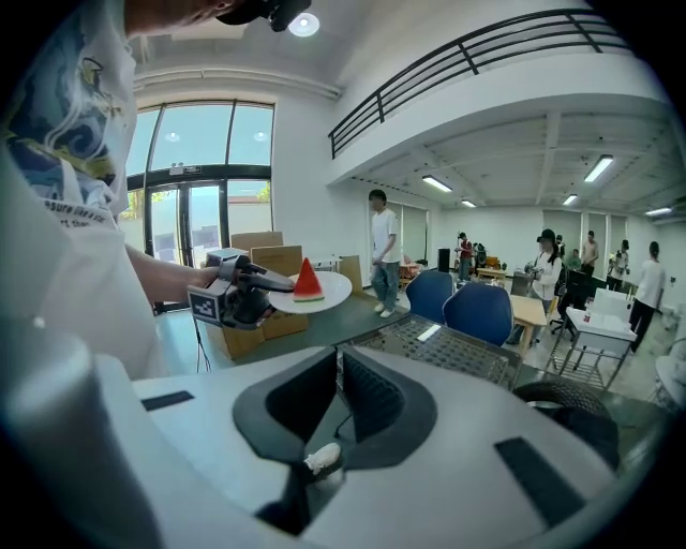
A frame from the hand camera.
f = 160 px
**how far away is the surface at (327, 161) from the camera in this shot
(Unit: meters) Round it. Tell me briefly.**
The camera is separated from the surface at (327, 161) by 3.22 m.

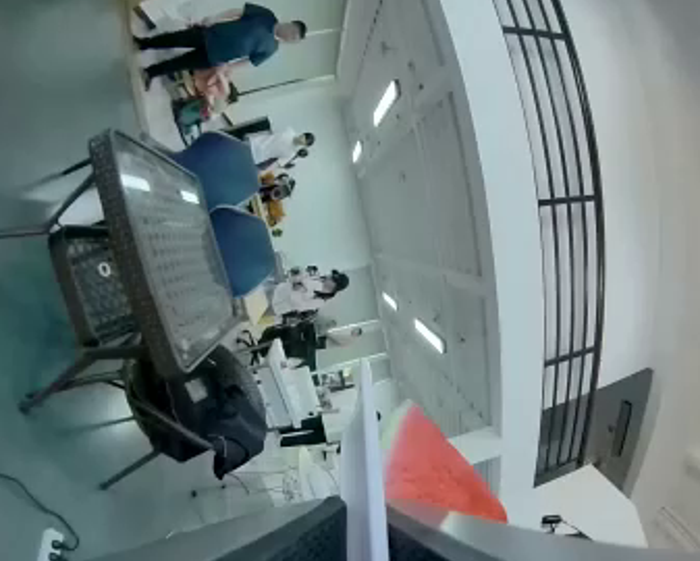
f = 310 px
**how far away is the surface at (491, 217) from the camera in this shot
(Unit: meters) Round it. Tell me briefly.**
The camera is separated from the surface at (491, 217) by 2.22 m.

